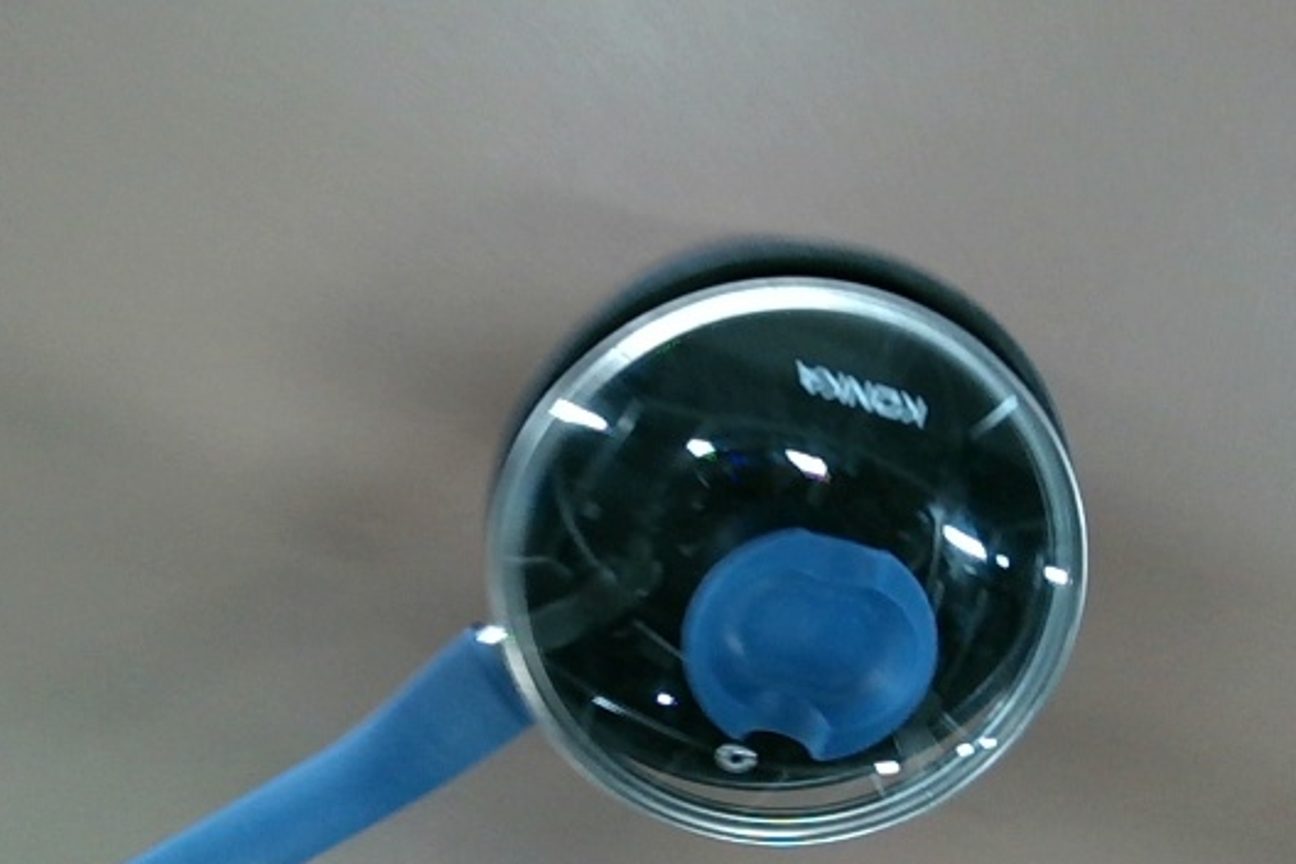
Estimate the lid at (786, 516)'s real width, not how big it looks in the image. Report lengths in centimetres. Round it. roughly 17 cm
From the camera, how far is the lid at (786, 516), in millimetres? I'd estimate 247 mm.
